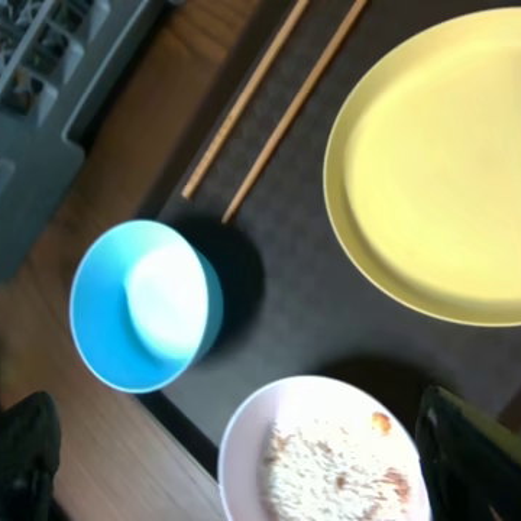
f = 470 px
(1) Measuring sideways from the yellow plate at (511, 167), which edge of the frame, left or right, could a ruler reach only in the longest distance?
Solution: left
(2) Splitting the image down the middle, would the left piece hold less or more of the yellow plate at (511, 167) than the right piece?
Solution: less
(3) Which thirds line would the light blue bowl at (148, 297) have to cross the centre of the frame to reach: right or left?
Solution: right
